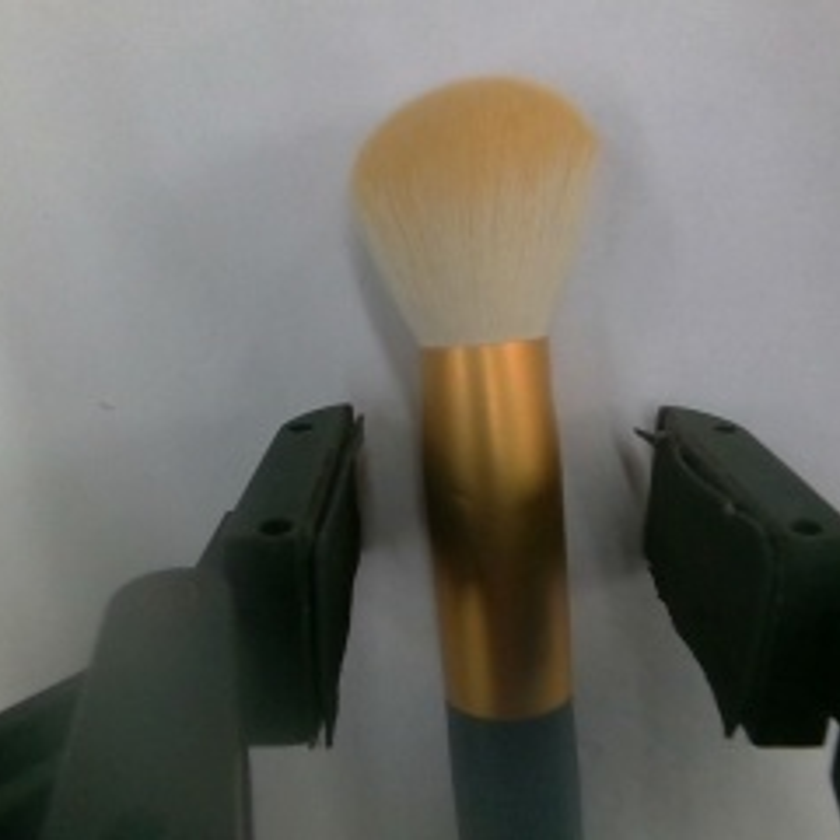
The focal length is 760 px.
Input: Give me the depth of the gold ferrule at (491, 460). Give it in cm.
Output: 8.8 cm.
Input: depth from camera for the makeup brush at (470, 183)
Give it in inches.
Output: 3.2 in.
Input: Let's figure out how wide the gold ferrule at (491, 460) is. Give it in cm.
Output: 1.6 cm.
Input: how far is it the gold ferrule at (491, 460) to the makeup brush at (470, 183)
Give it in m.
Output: 0.031 m.
